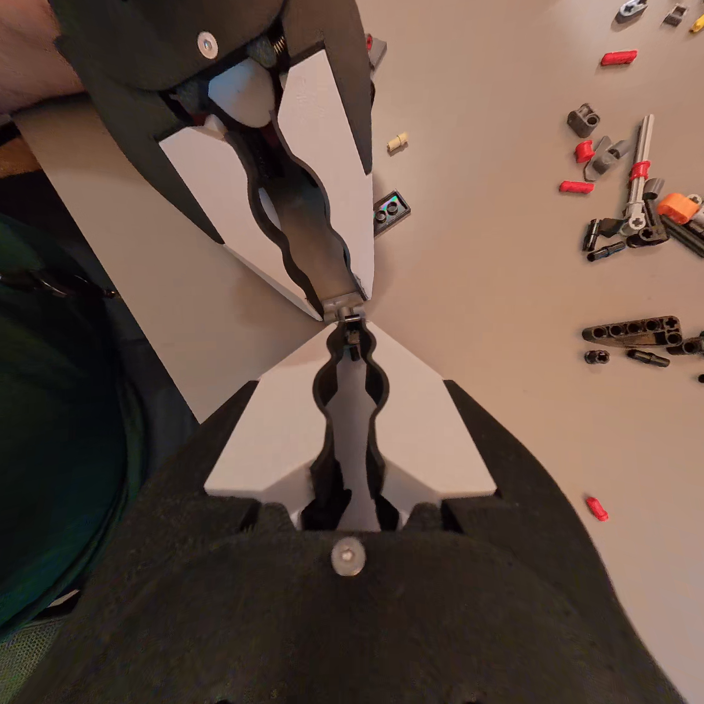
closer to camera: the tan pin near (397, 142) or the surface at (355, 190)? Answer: surface at (355, 190)
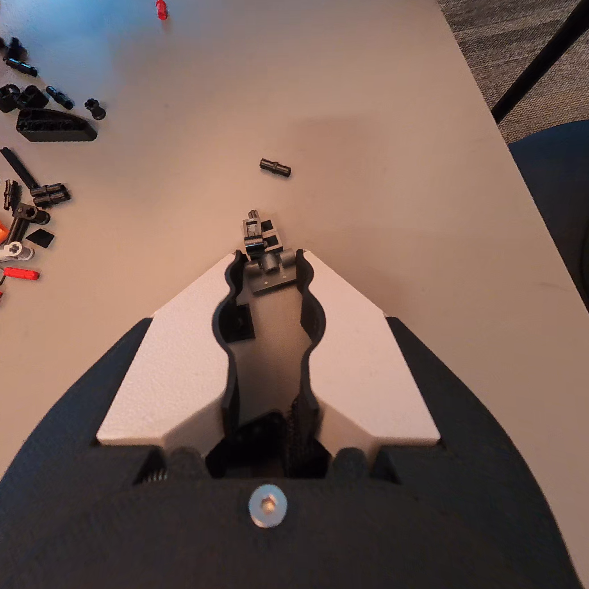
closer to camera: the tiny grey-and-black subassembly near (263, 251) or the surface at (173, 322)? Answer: surface at (173, 322)
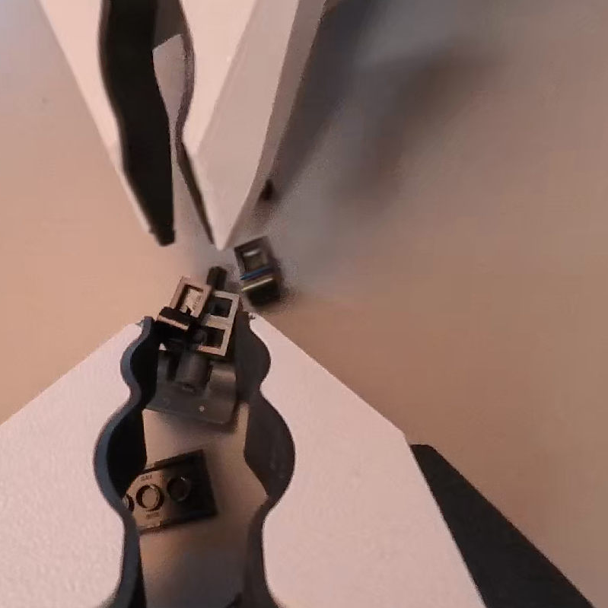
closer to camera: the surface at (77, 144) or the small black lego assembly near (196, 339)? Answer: small black lego assembly near (196, 339)
